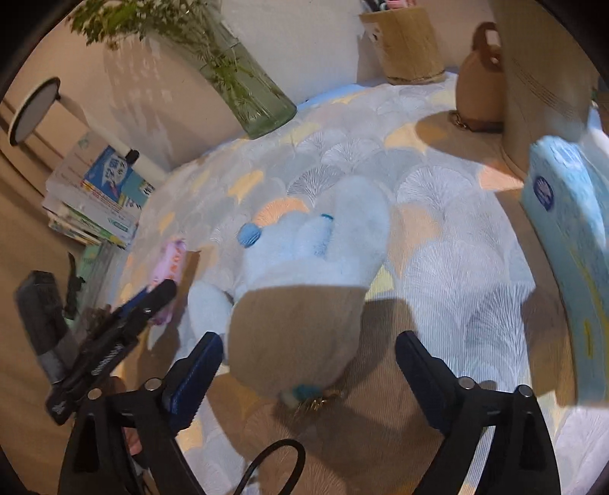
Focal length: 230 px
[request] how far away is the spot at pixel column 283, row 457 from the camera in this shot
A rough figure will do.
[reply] 0.11 meters
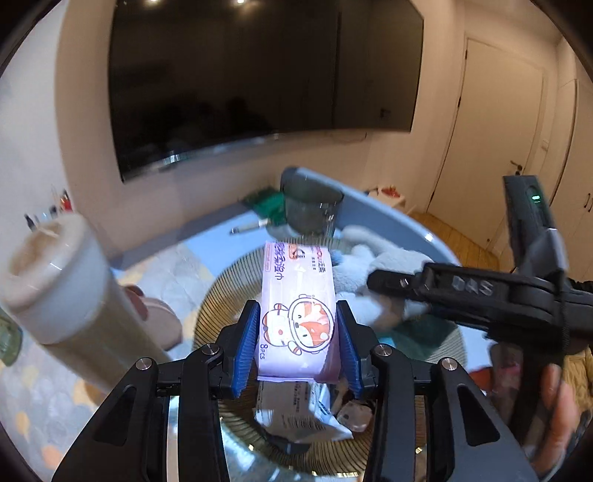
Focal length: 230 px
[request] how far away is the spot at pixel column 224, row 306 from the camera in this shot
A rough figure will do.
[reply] 0.22 meters
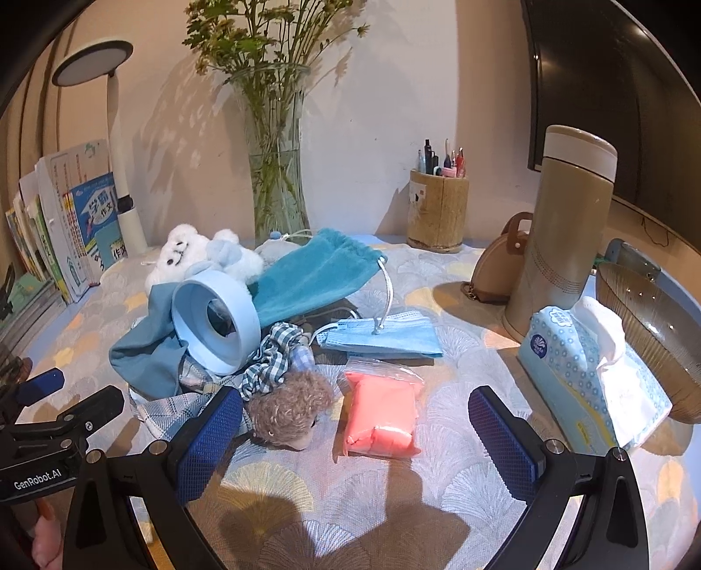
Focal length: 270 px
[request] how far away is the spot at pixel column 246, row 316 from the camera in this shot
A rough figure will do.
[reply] 0.14 meters
